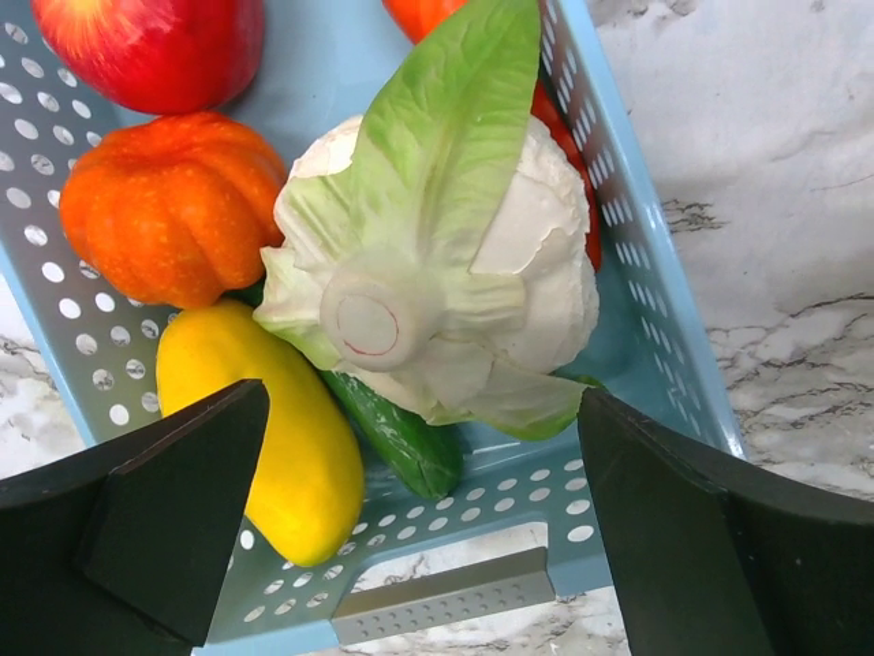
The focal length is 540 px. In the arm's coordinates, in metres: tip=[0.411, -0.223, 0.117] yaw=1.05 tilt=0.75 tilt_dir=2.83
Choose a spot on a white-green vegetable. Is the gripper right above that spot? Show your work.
White-green vegetable: pixel (432, 276)
Where the gripper would land: (433, 385)
Offset right in the picture ≈ 0.003 m
Offset up in the picture ≈ 0.034 m
Picture right, in the arm's axes = (cos(yaw), sin(yaw)) = (cos(1.05), sin(1.05)) = (0.498, 0.867)
Picture up, in the arm's axes = (-sin(yaw), cos(yaw)) = (-0.867, 0.498)
Move = offset right × picture right + offset up × picture up = 0.003 × (0.498, 0.867) + 0.034 × (-0.867, 0.498) = (-0.028, 0.020) m
Goal = tip + move = (0.411, -0.223) + (-0.028, 0.020) = (0.383, -0.203) m
Length of the move = √((-0.028)² + 0.020²) = 0.034 m
Lined up (within 0.02 m)? 0.034 ≥ 0.02, so no
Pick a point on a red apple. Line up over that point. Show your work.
Red apple: pixel (156, 55)
Where the gripper would land: (433, 385)
Offset right in the picture ≈ -0.101 m
Offset up in the picture ≈ 0.110 m
Picture right, in the arm's axes = (cos(yaw), sin(yaw)) = (cos(1.05), sin(1.05)) = (0.498, 0.867)
Picture up, in the arm's axes = (-sin(yaw), cos(yaw)) = (-0.867, 0.498)
Move = offset right × picture right + offset up × picture up = -0.101 × (0.498, 0.867) + 0.110 × (-0.867, 0.498) = (-0.146, -0.033) m
Goal = tip + move = (0.411, -0.223) + (-0.146, -0.033) = (0.265, -0.256) m
Length of the move = √((-0.146)² + (-0.033)²) = 0.150 m
Lined up already (within 0.02 m)? 0.150 ≥ 0.02, so no
